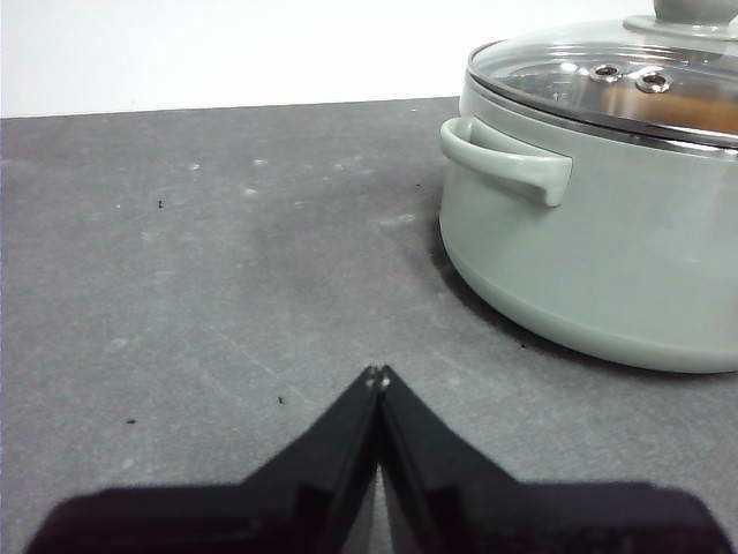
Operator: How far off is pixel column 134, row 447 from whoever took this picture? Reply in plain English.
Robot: Along the camera's viewing axis, pixel column 134, row 447 is 243 mm out.
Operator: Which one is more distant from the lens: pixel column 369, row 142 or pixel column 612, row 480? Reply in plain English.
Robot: Comparing pixel column 612, row 480 and pixel column 369, row 142, the more distant object is pixel column 369, row 142.
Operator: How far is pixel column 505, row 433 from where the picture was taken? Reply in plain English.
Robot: The z-distance from the camera to pixel column 505, row 433 is 257 mm.
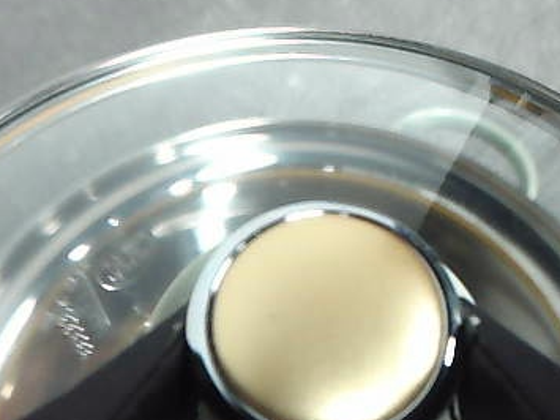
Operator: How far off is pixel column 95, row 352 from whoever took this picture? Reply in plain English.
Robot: Along the camera's viewing axis, pixel column 95, row 352 is 185 mm out.
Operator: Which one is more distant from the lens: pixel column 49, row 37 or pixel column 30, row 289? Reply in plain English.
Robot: Comparing pixel column 30, row 289 and pixel column 49, row 37, the more distant object is pixel column 49, row 37.
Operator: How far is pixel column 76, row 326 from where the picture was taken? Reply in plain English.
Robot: The z-distance from the camera to pixel column 76, row 326 is 188 mm.
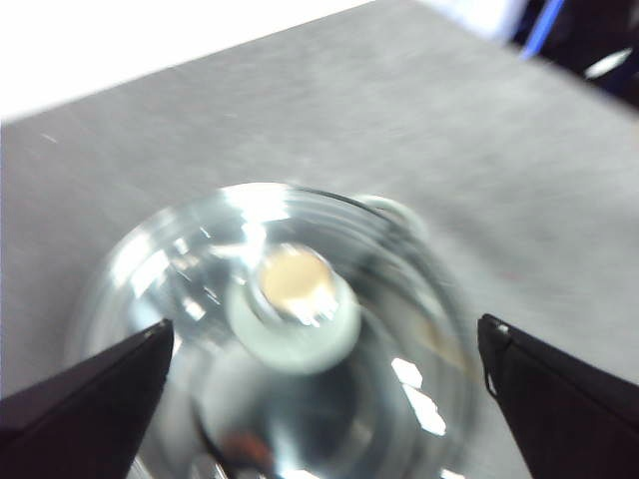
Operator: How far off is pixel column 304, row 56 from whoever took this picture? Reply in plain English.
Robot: Along the camera's viewing axis, pixel column 304, row 56 is 726 mm out.
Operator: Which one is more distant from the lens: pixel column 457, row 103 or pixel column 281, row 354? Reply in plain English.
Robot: Comparing pixel column 281, row 354 and pixel column 457, row 103, the more distant object is pixel column 457, row 103.
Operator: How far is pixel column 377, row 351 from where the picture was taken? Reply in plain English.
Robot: The z-distance from the camera to pixel column 377, row 351 is 379 mm.
